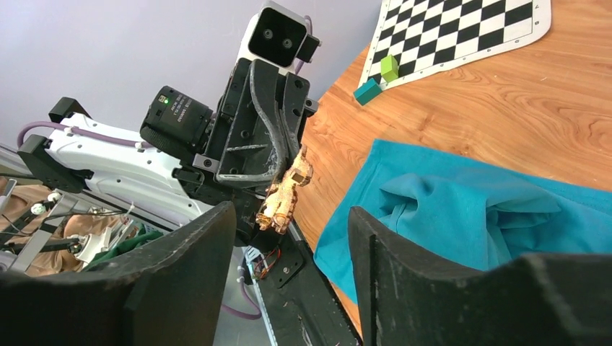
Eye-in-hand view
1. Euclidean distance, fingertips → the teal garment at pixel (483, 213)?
18.9 cm
